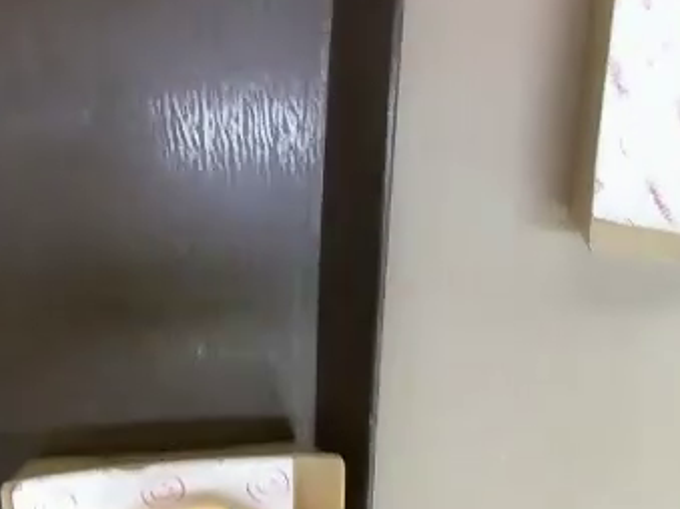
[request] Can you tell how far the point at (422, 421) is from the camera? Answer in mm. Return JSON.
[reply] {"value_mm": 319}
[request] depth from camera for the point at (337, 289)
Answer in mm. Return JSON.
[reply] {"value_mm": 281}
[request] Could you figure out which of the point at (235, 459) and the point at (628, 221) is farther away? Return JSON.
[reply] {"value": "point at (628, 221)"}
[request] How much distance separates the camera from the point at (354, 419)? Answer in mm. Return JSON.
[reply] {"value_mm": 285}
